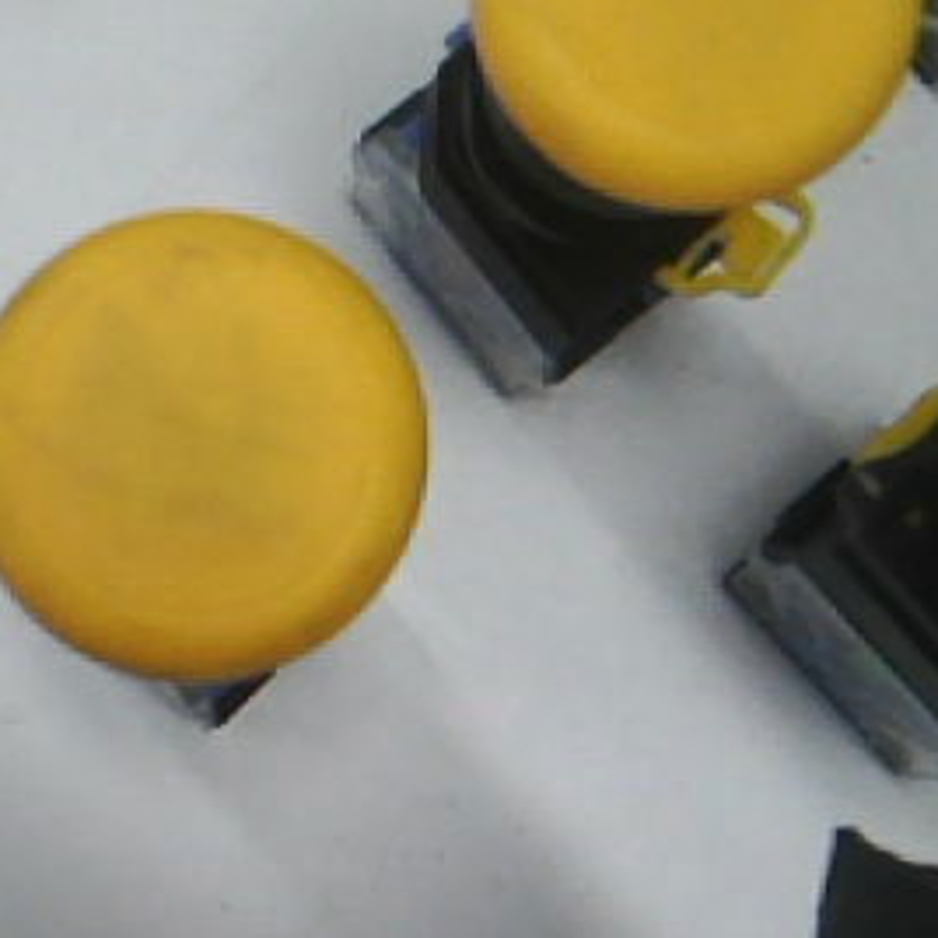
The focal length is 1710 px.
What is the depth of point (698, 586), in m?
0.213
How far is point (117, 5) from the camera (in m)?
0.217
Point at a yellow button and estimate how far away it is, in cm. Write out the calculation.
Location: (194, 407)
Opposite edges: (194, 215), (194, 680)
Span in pixels = 680 − 215 = 465 px
True span ≈ 3.8 cm
Depth = focal length × true span / span in pixels = 1710 × 3.8 / 465 = 14.0 cm
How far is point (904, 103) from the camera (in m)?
0.220
